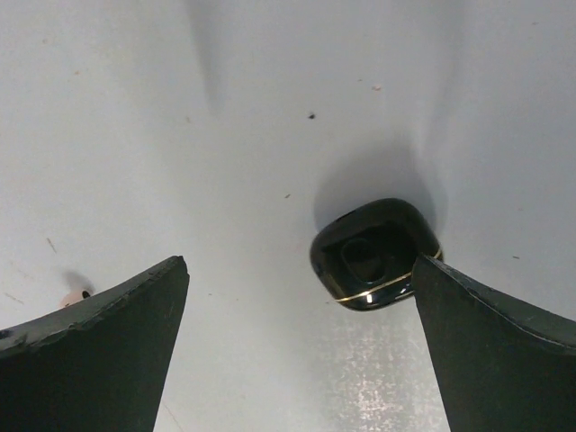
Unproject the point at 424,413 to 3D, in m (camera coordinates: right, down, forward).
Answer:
(0.079, 0.115, 0.220)

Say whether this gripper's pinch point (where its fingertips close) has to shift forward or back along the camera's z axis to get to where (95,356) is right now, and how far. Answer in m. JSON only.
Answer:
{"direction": "back", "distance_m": 0.065}

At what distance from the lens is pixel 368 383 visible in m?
0.22

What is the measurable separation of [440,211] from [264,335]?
12.1cm

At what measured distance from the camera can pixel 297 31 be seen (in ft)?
0.48

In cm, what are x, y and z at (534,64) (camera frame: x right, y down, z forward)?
(8.7, -5.3, 13.2)

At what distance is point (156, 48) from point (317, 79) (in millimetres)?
70

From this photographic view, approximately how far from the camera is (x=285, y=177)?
0.18 m

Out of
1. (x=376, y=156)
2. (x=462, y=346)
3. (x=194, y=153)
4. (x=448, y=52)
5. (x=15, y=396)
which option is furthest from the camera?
(x=194, y=153)

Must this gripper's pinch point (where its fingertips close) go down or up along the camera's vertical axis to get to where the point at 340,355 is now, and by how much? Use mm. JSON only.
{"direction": "down", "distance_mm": 61}

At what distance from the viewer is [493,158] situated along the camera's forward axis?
0.15 meters

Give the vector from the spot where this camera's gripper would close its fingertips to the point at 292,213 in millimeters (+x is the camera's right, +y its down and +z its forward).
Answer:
(-3, -19, 34)

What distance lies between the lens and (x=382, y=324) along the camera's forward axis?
7.83 inches

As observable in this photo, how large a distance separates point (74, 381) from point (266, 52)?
0.13 metres

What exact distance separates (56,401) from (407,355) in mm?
175

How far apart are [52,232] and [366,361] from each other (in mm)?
195

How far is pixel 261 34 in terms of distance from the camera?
0.496 feet

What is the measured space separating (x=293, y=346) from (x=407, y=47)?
0.17 m

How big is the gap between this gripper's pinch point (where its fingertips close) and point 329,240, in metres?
0.02

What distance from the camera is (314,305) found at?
204 mm

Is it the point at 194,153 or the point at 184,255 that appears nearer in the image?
the point at 194,153

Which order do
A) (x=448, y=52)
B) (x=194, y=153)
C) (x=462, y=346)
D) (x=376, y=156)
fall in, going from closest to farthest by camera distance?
1. (x=462, y=346)
2. (x=448, y=52)
3. (x=376, y=156)
4. (x=194, y=153)

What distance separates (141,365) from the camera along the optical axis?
10.8 centimetres

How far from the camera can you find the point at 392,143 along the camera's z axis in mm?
157

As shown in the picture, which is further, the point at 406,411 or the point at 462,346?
the point at 406,411

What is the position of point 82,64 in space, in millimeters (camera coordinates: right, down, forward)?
(-92, -68, 176)

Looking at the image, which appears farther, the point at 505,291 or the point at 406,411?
the point at 406,411
